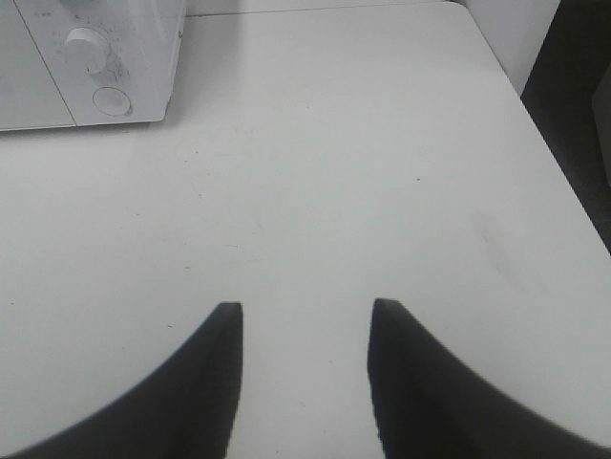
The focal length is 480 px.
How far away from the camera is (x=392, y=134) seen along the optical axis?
53.0cm

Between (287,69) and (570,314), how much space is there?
1.366 feet

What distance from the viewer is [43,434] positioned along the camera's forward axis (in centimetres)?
33.7

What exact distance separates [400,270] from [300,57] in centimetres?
33.8

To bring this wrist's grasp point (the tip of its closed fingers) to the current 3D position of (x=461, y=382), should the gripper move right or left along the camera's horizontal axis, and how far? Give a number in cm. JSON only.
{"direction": "right", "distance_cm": 2.6}

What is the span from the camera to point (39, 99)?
18.89 inches

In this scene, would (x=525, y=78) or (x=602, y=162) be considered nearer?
(x=525, y=78)

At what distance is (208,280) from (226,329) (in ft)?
1.060

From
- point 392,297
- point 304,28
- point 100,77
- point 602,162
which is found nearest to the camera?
point 392,297

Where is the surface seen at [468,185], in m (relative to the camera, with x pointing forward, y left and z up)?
(0.480, -0.163, 0.027)

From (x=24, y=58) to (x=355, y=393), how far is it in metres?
0.413

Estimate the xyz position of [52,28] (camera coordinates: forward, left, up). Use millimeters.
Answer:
(421, 221, 161)

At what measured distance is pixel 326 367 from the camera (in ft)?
1.196

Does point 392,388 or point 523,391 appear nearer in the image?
point 392,388

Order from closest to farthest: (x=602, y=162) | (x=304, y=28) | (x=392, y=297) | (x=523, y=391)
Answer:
(x=523, y=391) < (x=392, y=297) < (x=304, y=28) < (x=602, y=162)

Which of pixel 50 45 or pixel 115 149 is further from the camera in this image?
pixel 115 149

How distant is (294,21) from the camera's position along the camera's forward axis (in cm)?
68.1

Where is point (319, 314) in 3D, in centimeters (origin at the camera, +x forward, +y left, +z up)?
(39.2, -1.1, -8.3)

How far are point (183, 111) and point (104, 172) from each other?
4.62 inches

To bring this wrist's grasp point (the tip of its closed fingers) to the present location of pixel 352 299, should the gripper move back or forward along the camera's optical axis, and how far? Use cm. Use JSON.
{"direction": "forward", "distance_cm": 28.0}

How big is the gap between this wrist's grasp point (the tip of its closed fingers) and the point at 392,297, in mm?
293

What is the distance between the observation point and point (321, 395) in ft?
1.153

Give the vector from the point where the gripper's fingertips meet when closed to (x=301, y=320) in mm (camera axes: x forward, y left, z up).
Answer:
(268, 4, -56)

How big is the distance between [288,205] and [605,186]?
142.6 centimetres

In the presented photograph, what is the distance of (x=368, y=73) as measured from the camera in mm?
604

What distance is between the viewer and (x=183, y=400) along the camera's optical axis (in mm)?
74

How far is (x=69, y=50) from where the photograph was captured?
0.420 m
